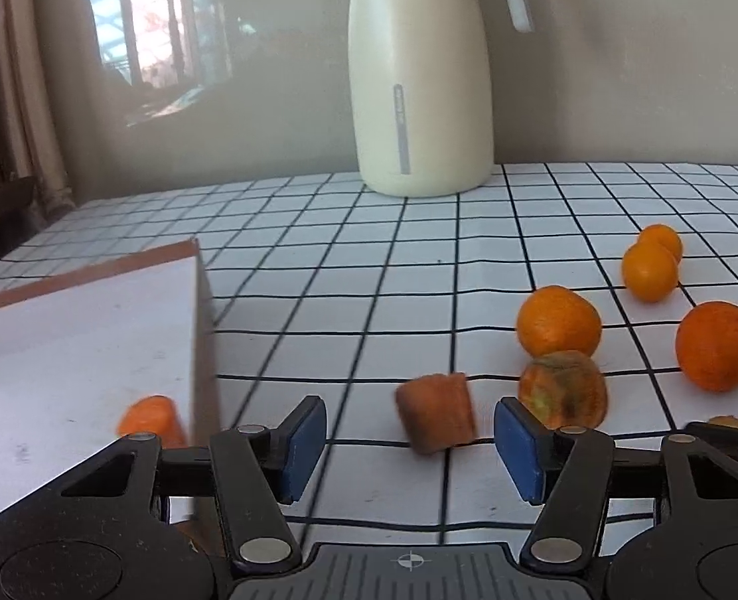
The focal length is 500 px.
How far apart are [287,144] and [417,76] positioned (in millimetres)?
243

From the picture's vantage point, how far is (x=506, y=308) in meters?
0.27

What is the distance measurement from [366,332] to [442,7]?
0.955 feet

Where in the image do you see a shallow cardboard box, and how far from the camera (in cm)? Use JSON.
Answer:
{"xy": [46, 360], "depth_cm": 26.8}

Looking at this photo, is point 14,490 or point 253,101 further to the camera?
point 253,101

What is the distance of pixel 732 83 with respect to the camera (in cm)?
43.6

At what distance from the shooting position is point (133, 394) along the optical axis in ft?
0.77

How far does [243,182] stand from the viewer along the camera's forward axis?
0.62 metres

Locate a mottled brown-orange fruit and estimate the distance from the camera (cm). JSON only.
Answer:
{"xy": [562, 389], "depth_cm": 17.1}

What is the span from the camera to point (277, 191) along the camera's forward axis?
52.0cm

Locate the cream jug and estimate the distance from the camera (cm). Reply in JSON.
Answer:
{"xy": [420, 54], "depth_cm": 38.3}

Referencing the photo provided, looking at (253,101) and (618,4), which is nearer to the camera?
(618,4)

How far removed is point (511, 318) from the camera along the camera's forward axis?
0.26 metres

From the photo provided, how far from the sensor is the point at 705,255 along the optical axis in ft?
0.95

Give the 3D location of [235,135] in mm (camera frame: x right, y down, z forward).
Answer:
(-172, -208, 593)

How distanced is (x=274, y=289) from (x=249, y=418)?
0.407 feet

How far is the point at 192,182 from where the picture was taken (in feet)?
2.08

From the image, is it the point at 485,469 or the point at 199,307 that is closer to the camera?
the point at 485,469

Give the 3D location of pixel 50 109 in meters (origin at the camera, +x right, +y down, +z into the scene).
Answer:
(-0.497, -0.286, 0.609)

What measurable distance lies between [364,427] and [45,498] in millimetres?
150
